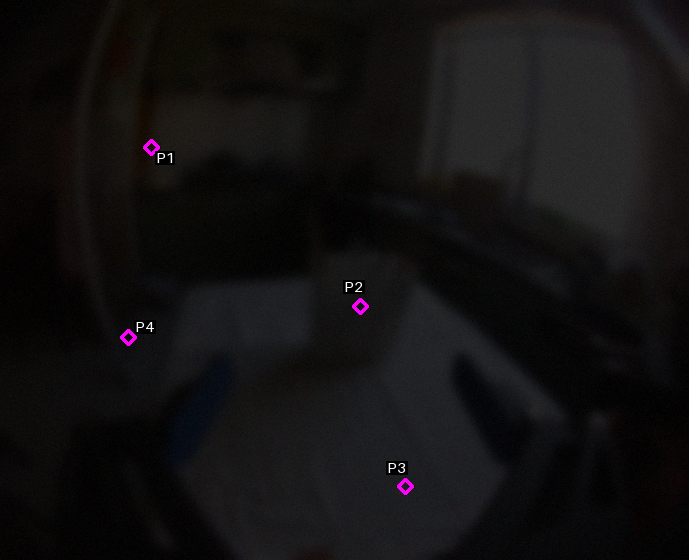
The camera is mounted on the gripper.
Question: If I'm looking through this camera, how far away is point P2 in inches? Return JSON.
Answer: {"estimate_in": 14.1}

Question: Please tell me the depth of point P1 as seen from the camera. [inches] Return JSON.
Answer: {"estimate_in": 62.5}

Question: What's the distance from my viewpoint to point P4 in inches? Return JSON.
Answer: {"estimate_in": 43.0}

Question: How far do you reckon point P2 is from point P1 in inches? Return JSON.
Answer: {"estimate_in": 92.9}

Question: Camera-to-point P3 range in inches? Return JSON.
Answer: {"estimate_in": 8.7}

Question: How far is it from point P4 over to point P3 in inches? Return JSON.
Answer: {"estimate_in": 60.3}

